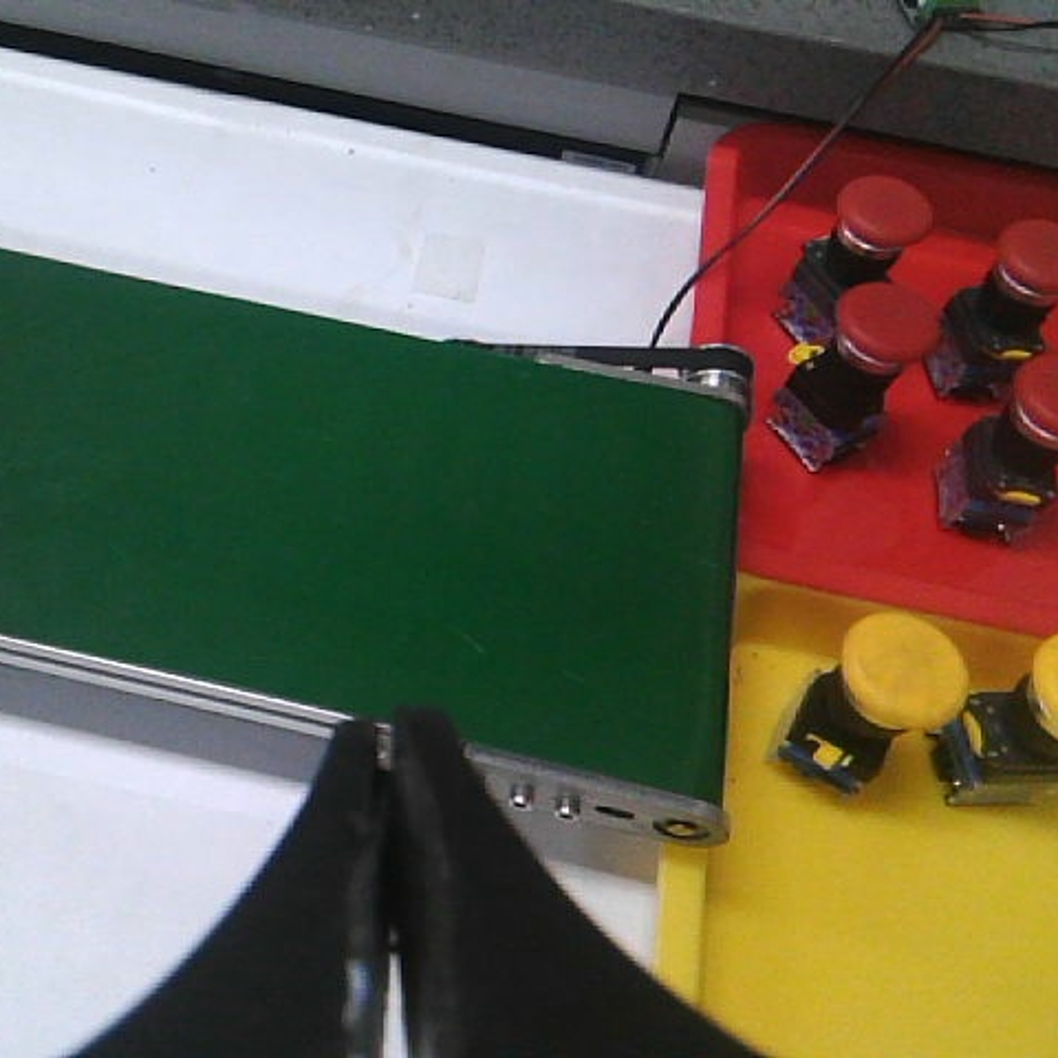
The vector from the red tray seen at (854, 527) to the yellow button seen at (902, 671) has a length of 12.8cm.
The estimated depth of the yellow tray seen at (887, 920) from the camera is 36.3cm.
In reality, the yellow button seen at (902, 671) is 3.6cm wide.
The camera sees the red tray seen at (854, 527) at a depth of 44.4cm.
